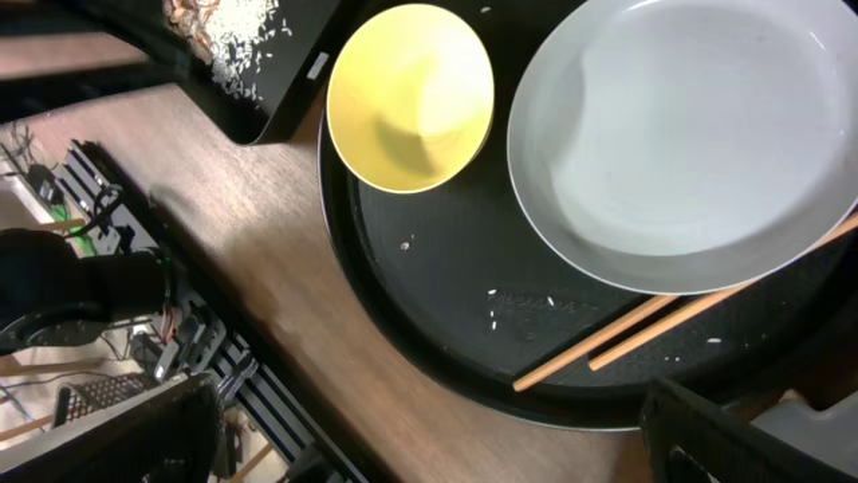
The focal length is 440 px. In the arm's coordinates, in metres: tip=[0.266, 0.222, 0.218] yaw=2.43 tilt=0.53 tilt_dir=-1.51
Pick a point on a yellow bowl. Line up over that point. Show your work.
Yellow bowl: pixel (412, 82)
Where the gripper would land: (549, 273)
Error right in the picture ≈ -0.102 m
Error up in the picture ≈ 0.139 m
Picture right, in the arm's axes = (cos(yaw), sin(yaw)) = (cos(2.43), sin(2.43)) = (-0.757, 0.653)
Picture up, in the arm's axes = (-sin(yaw), cos(yaw)) = (-0.653, -0.757)
Move = error right × picture right + error up × picture up = -0.102 × (-0.757, 0.653) + 0.139 × (-0.653, -0.757) = (-0.014, -0.172) m
Goal = tip + move = (0.266, 0.222) + (-0.014, -0.172) = (0.252, 0.050) m
Distance to move = √((-0.014)² + (-0.172)²) = 0.173 m
Lined up before moving (within 0.02 m)? 0.173 ≥ 0.02, so no
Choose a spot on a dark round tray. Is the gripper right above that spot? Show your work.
Dark round tray: pixel (477, 254)
Where the gripper would land: (549, 273)
Error right in the picture ≈ -0.052 m
Error up in the picture ≈ 0.011 m
Picture right, in the arm's axes = (cos(yaw), sin(yaw)) = (cos(2.43), sin(2.43)) = (-0.757, 0.653)
Picture up, in the arm's axes = (-sin(yaw), cos(yaw)) = (-0.653, -0.757)
Move = error right × picture right + error up × picture up = -0.052 × (-0.757, 0.653) + 0.011 × (-0.653, -0.757) = (0.032, -0.042) m
Goal = tip + move = (0.266, 0.222) + (0.032, -0.042) = (0.298, 0.180) m
Distance to move = √(0.032² + (-0.042)²) = 0.053 m
Lined up (within 0.02 m)? 0.053 ≥ 0.02, so no
